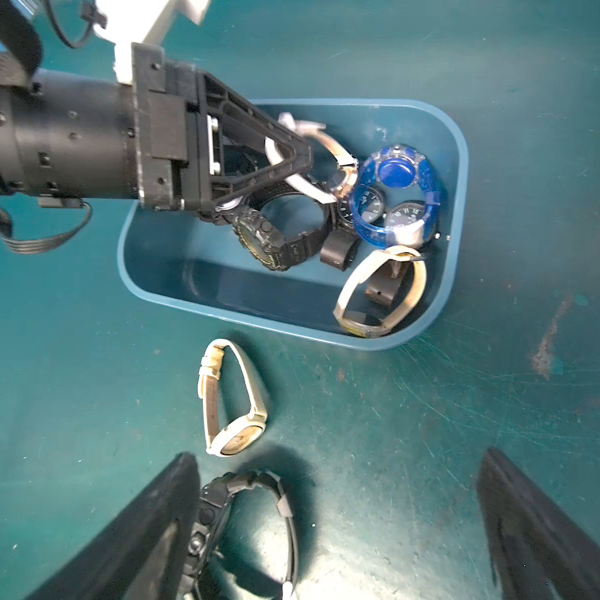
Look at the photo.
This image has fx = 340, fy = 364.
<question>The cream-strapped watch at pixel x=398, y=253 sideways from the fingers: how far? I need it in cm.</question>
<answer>4.8 centimeters right.</answer>
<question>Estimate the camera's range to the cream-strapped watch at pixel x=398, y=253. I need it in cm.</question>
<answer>Roughly 23.7 centimeters.</answer>
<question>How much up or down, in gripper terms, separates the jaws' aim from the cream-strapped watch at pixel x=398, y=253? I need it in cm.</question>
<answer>0.4 centimeters up.</answer>
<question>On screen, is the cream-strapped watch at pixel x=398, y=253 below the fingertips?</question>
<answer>No.</answer>
